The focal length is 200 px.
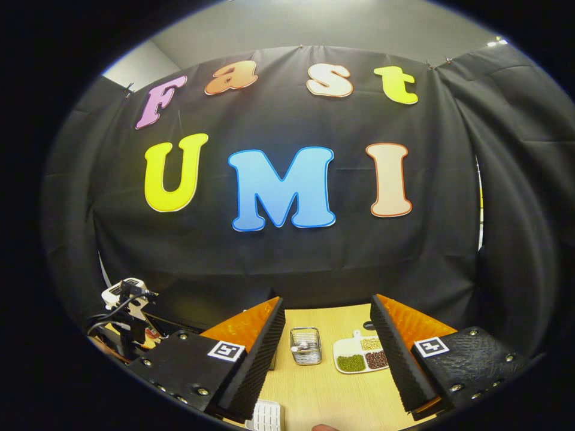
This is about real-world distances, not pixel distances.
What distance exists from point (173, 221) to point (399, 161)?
87.2cm

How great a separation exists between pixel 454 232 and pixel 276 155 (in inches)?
29.13

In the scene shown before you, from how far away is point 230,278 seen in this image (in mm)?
662

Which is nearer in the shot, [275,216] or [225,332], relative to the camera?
[225,332]

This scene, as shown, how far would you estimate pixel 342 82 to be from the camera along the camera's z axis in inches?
22.79

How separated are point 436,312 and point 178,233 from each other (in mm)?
1090

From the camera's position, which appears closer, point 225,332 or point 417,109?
point 225,332

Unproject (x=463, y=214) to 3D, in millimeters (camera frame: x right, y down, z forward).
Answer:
(655, -12, 499)

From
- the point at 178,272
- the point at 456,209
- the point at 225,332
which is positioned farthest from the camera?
the point at 178,272

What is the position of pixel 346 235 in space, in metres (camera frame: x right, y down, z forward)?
(0.198, 0.077, 0.624)

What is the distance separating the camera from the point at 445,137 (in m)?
0.512

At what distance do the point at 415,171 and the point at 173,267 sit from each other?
1.031 metres

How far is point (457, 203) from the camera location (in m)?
0.512

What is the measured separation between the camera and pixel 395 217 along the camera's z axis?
605mm

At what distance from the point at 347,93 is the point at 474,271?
97.1 cm

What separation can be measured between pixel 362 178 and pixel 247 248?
48.3 centimetres

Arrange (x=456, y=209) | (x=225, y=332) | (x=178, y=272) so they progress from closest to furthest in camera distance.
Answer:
(x=225, y=332)
(x=456, y=209)
(x=178, y=272)

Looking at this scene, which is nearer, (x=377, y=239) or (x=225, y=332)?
(x=225, y=332)

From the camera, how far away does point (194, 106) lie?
60.2cm

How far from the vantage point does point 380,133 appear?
1.923 ft

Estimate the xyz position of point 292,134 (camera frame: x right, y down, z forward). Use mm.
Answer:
(7, -317, 612)

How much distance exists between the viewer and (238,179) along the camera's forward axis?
634 millimetres

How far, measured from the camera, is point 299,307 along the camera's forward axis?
2.126ft
